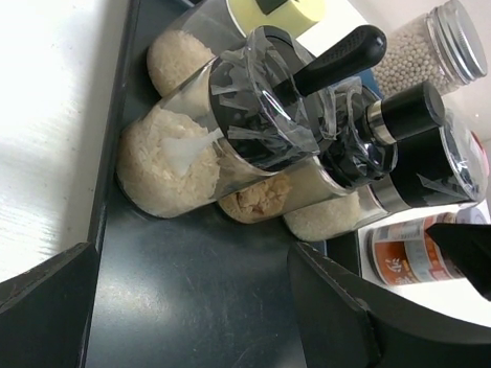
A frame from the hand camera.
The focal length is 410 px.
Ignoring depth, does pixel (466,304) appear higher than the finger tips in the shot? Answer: no
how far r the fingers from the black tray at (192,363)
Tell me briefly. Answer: approx 11.2cm
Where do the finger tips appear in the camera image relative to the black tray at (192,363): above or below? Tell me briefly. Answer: The finger tips appear above the black tray at (192,363) in the camera image.
